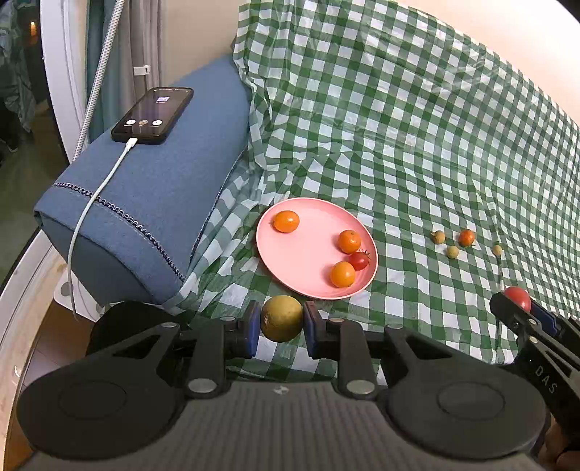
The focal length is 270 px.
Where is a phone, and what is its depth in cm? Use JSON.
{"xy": [149, 121], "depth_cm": 29.3}
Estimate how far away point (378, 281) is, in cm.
41.9
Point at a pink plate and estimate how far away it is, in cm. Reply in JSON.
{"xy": [301, 257], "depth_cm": 41.5}
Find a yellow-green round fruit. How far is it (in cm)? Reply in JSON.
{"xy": [282, 321], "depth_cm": 12.5}
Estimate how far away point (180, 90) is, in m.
0.363
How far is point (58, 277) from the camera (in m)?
0.732
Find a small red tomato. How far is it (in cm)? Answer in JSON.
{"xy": [359, 260], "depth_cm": 40.7}
